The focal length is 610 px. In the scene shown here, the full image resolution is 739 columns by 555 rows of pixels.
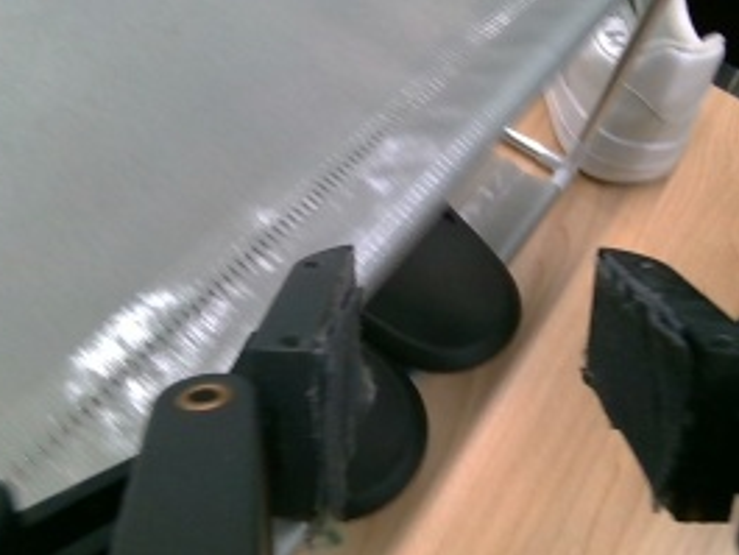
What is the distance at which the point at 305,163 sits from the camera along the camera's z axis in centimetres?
14.8

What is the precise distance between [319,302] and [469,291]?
23.4 cm

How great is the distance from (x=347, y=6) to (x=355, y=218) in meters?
0.08

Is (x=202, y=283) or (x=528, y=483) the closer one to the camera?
(x=202, y=283)

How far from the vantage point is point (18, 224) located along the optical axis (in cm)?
13.5

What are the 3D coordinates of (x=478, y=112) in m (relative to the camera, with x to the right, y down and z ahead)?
(0.028, -0.042, 0.154)

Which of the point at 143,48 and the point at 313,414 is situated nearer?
the point at 313,414

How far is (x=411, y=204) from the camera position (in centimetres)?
13.7

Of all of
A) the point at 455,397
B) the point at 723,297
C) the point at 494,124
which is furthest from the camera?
the point at 723,297

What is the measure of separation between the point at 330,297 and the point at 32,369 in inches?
2.65

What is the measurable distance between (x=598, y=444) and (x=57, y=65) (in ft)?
0.94

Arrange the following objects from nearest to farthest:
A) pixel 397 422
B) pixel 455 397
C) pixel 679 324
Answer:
pixel 679 324, pixel 397 422, pixel 455 397

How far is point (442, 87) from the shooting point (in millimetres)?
163

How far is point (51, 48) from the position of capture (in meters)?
0.16

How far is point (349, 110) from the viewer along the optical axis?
159 millimetres

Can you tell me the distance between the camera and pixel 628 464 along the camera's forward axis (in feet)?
1.00

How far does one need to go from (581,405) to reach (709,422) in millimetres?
267

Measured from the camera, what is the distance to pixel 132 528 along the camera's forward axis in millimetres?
56

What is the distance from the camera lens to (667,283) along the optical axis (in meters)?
0.09

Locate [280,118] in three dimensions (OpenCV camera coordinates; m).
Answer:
(-0.022, -0.040, 0.156)

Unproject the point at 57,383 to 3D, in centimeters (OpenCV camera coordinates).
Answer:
(-5.8, 2.0, 11.7)

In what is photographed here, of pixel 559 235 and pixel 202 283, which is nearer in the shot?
pixel 202 283

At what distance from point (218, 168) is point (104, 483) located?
90 mm
